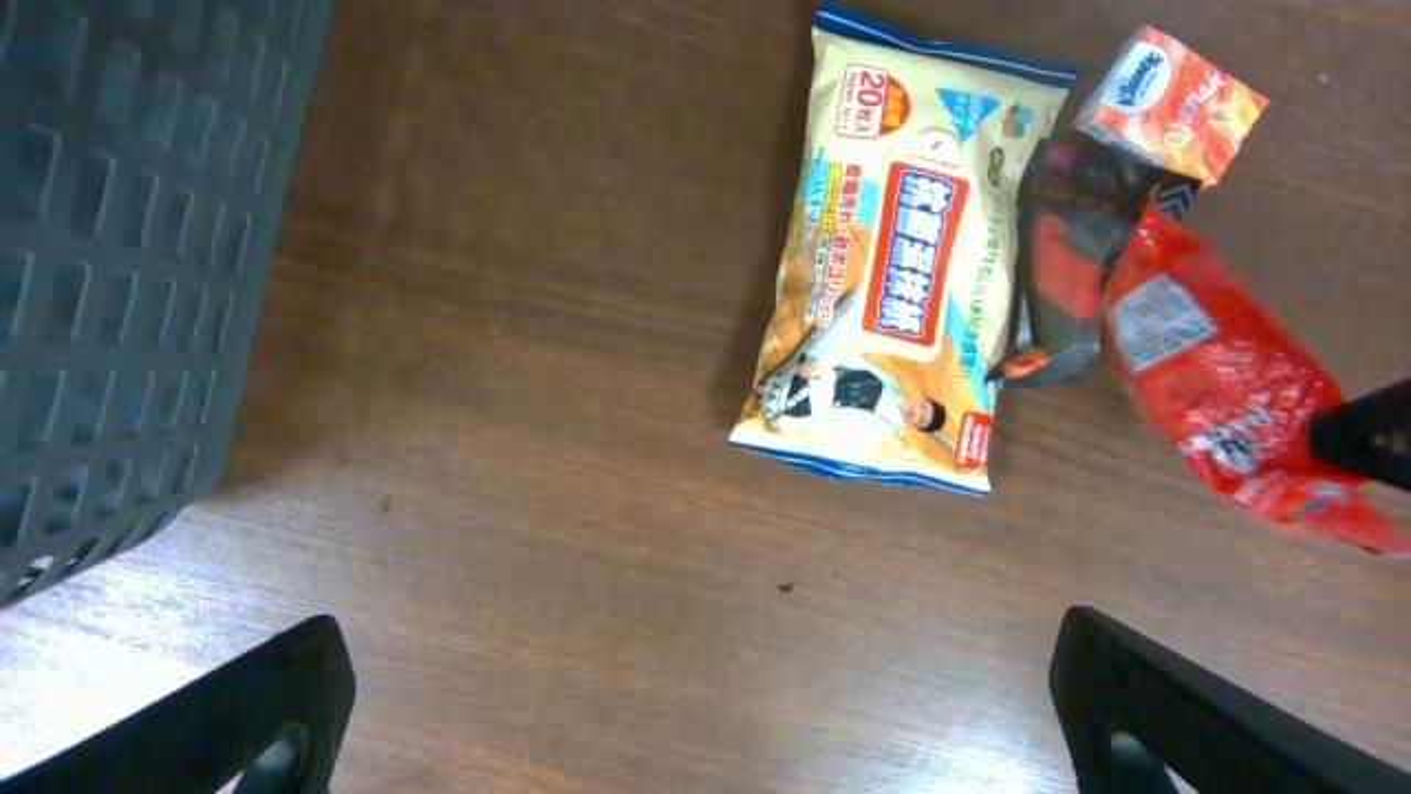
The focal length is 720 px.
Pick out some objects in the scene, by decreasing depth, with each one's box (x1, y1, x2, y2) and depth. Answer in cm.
black snack packet: [988, 137, 1199, 388], 35.9 cm
white blue snack bag: [730, 7, 1076, 494], 34.7 cm
gray plastic basket: [0, 0, 331, 607], 25.3 cm

